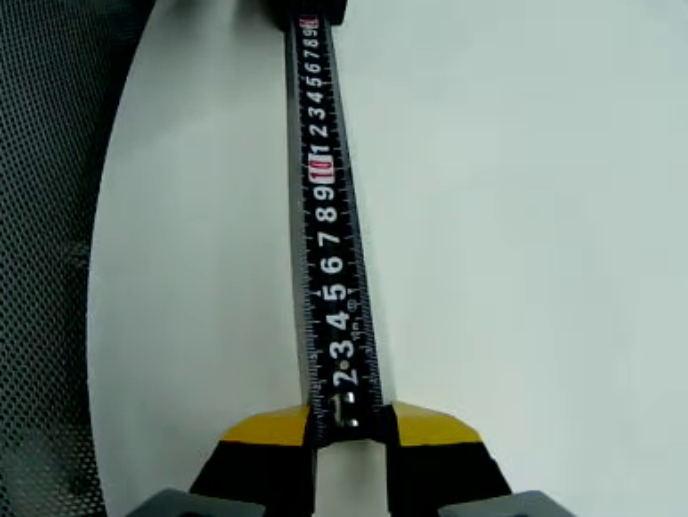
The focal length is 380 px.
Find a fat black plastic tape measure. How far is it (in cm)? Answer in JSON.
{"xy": [339, 352], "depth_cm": 12.1}
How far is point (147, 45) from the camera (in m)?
0.20
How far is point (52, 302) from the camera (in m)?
0.14
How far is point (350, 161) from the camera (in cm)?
14.9
